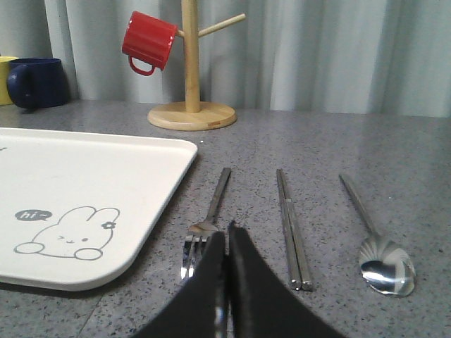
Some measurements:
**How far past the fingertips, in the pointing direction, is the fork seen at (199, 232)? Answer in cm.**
12.8 centimeters ahead.

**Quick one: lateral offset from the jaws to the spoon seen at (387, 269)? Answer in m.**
Just about 0.109 meters right.

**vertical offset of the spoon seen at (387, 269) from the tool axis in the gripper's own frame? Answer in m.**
Shift 0.083 meters down.

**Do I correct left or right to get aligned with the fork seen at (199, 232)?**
Easy: left.

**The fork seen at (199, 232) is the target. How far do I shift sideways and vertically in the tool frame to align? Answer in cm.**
Move the gripper 2.2 centimeters left and 7.1 centimeters down.

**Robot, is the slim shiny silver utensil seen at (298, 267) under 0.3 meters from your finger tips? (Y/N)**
Y.

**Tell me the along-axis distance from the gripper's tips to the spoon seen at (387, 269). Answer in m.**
0.101 meters.

